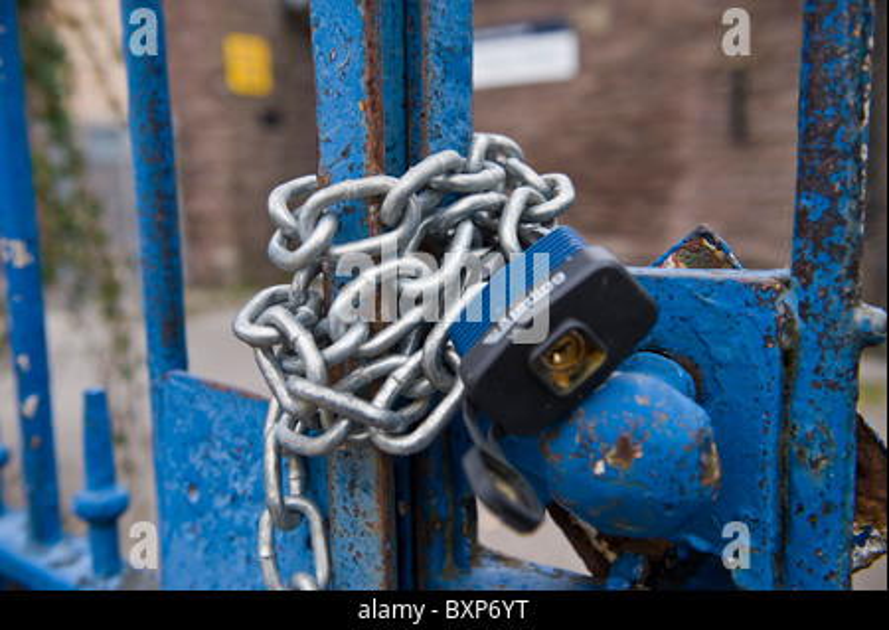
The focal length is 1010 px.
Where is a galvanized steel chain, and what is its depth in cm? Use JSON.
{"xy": [348, 328], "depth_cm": 34.2}
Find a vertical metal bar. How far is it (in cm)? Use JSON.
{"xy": [101, 486], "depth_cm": 59.4}
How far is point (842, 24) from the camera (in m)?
0.305
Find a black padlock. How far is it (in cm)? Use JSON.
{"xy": [550, 330], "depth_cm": 30.6}
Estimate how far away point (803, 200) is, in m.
0.319
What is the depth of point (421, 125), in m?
0.382
